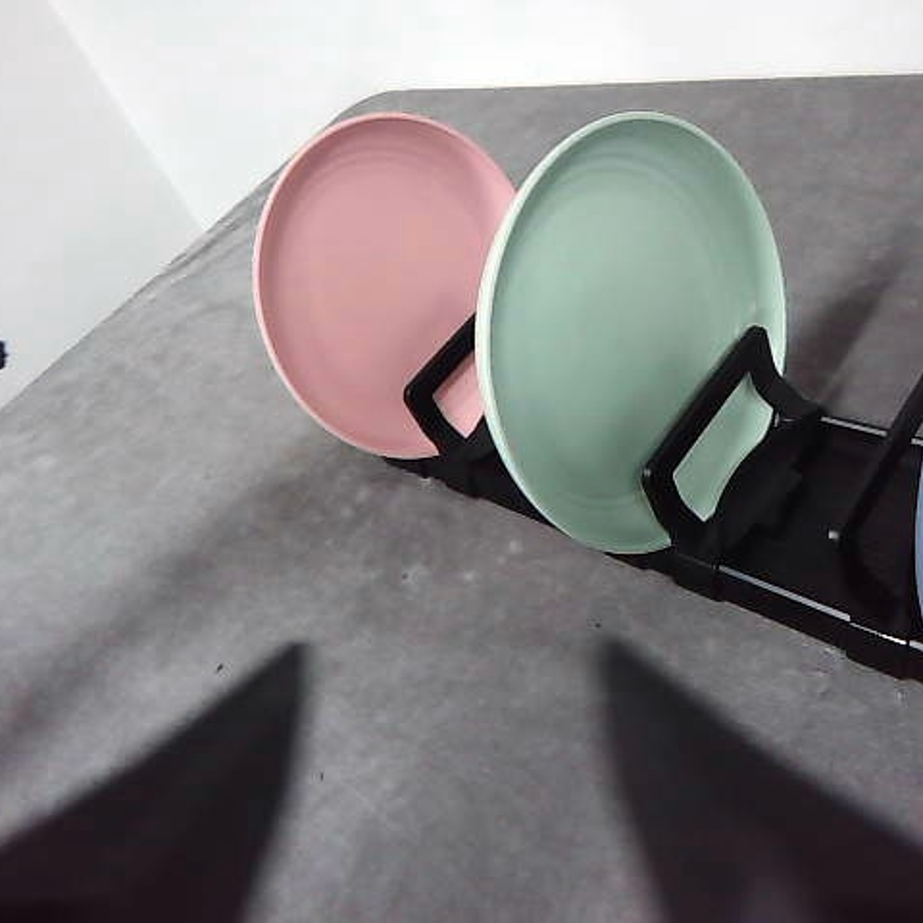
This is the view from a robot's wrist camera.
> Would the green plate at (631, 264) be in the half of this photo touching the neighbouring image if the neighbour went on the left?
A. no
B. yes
A. no
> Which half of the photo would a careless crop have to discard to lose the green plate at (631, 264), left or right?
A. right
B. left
A. right
